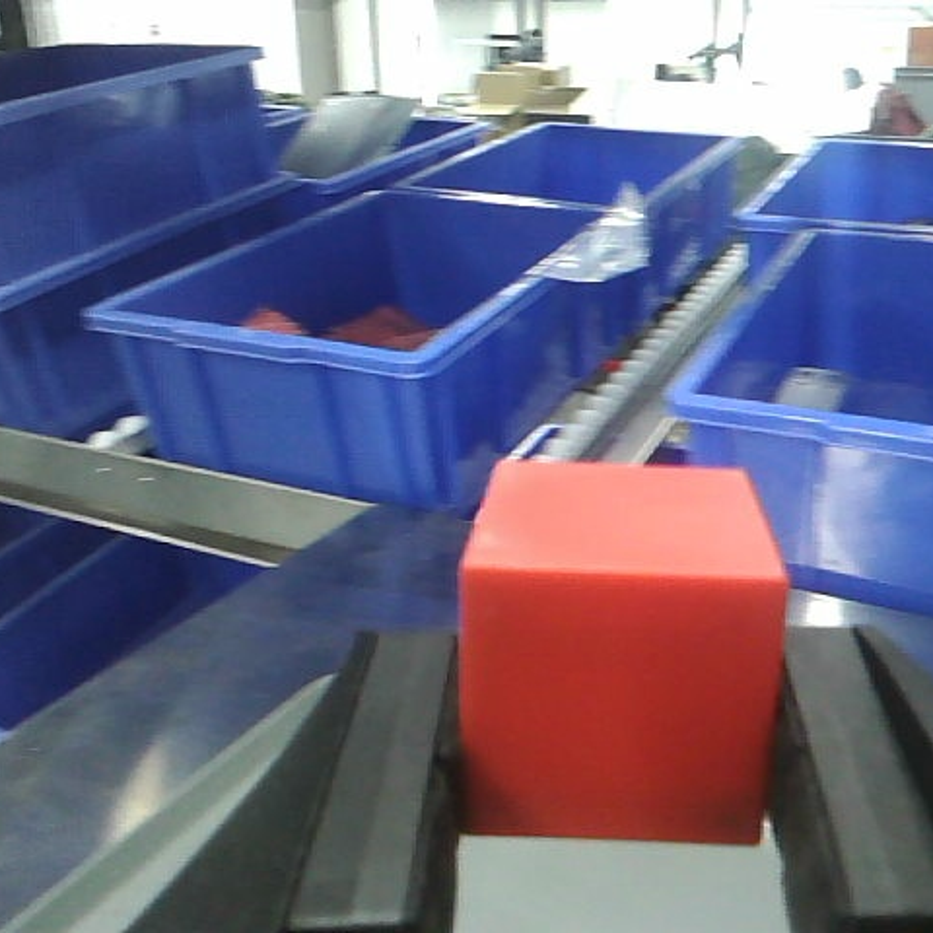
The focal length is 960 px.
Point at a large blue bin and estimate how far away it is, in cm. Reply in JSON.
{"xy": [368, 422], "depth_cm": 79.5}
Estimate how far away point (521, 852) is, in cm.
45.1
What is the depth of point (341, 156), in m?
1.49
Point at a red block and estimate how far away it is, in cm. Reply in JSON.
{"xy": [622, 587], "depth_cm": 9.7}
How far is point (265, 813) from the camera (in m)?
0.08
